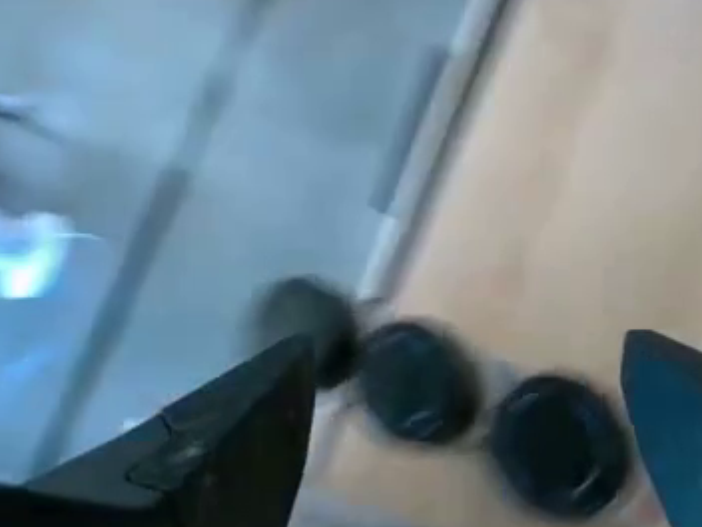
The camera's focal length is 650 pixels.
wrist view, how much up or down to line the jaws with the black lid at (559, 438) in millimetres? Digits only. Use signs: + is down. 62
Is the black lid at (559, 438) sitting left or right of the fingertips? right
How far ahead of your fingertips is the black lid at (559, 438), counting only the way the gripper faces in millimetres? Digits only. 62
